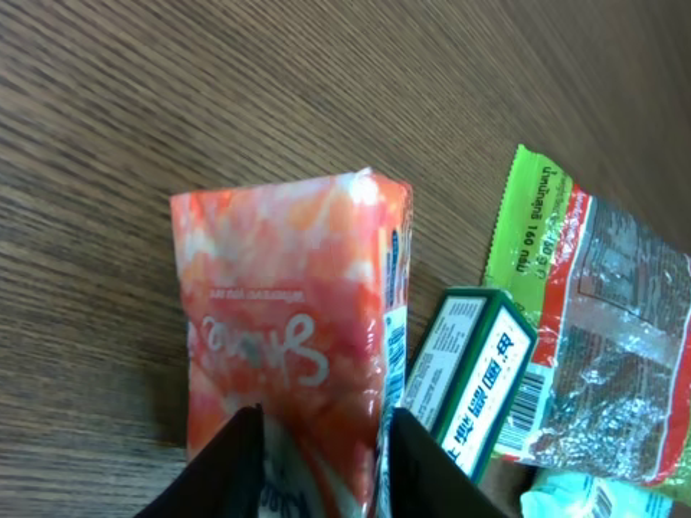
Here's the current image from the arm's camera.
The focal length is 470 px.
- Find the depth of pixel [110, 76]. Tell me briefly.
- 4.2 inches.
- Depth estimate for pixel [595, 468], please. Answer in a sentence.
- It's 8.0 inches away.
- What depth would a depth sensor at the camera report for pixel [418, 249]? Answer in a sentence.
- The camera is 7.1 inches from pixel [418, 249].
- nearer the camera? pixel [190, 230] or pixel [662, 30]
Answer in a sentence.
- Pixel [190, 230] is closest.
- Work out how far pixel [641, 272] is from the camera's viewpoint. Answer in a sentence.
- I'd say 8.5 inches.
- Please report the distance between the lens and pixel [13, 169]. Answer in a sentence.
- It's about 3.7 inches away.
